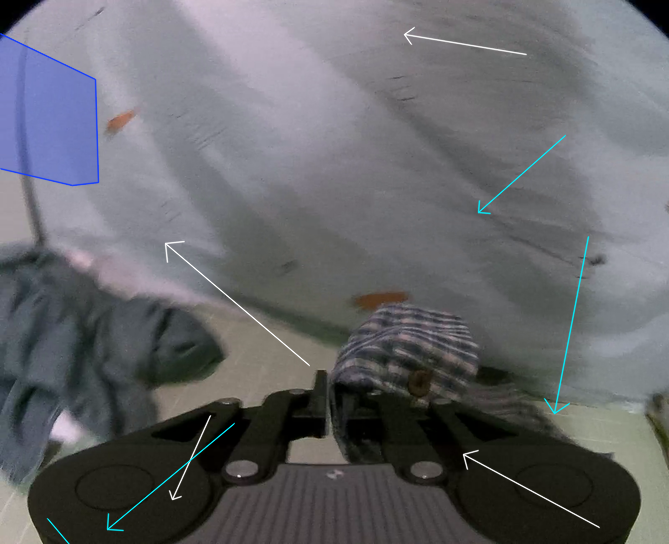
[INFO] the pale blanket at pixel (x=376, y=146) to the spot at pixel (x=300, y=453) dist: 0.312 m.
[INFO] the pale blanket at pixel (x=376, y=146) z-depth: 0.277 m.
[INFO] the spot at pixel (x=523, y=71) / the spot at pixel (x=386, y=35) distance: 0.146 m.
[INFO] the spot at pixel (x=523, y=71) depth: 0.209 m.
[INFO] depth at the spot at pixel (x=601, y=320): 0.302 m.
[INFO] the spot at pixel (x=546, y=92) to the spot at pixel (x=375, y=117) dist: 0.189 m.
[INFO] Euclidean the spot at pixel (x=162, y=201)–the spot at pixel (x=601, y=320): 0.635 m.
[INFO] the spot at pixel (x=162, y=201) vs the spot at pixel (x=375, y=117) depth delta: 0.116 m.
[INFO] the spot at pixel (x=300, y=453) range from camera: 0.282 m.
